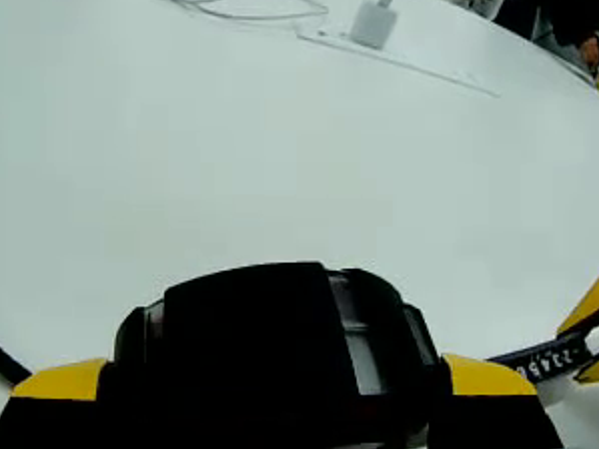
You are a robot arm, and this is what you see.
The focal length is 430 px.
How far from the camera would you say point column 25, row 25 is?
279 mm

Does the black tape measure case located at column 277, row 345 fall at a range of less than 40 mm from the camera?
nope

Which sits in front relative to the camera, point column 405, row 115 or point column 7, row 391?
point column 7, row 391

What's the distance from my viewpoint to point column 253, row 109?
294 mm

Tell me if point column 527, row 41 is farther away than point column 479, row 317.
yep

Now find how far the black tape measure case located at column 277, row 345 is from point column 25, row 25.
357 mm

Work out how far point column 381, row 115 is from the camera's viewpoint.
353 mm

